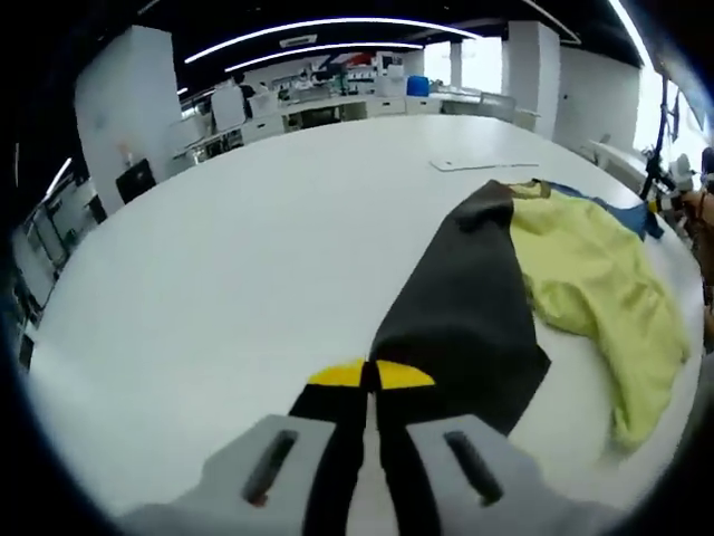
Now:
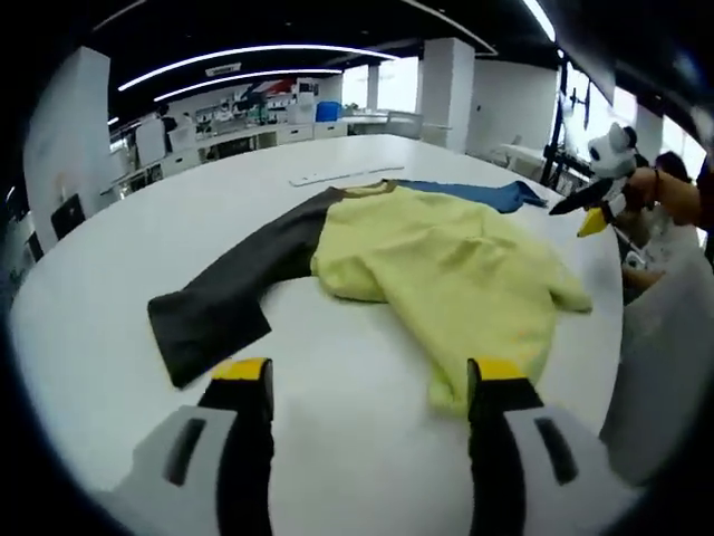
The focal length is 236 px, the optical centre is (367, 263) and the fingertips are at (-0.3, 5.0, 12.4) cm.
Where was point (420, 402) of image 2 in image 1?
[608, 438]
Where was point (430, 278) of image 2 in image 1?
[617, 317]
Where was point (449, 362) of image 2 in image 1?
[635, 406]
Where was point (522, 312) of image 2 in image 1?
[660, 359]
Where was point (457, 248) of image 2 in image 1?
[633, 288]
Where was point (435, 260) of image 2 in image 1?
[615, 296]
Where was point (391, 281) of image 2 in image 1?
[605, 321]
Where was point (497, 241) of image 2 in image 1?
[651, 283]
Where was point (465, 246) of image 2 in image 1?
[638, 287]
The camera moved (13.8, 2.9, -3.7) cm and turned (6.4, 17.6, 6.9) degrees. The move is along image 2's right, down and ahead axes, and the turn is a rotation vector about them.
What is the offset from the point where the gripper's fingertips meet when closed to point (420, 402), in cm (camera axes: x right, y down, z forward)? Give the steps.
In image 1: (608, 438)
Lens distortion: too large to triangulate
Depth ≈ 13.2 cm
Right of the camera ≈ 3.4 cm
Down from the camera ≈ 9.1 cm
Offset = (right, down, depth) - fingertips = (3.4, 9.1, 13.2) - (-0.3, 5.0, 12.4) = (3.7, 4.1, 0.8) cm
Between the fingers? no
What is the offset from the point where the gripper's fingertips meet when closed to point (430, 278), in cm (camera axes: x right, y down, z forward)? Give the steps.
In image 1: (617, 317)
Lens distortion: too large to triangulate
Depth ≈ 21.6 cm
Right of the camera = (x - centre x) · depth / focal length = (430 - 367) · 21.6 / 236 = 5.8 cm
Down from the camera = (y - centre y) · depth / focal length = (278 - 263) · 21.6 / 236 = 1.4 cm
Offset = (right, down, depth) - fingertips = (5.8, 1.4, 21.6) - (-0.3, 5.0, 12.4) = (6.1, -3.6, 9.2) cm
Between the fingers? no
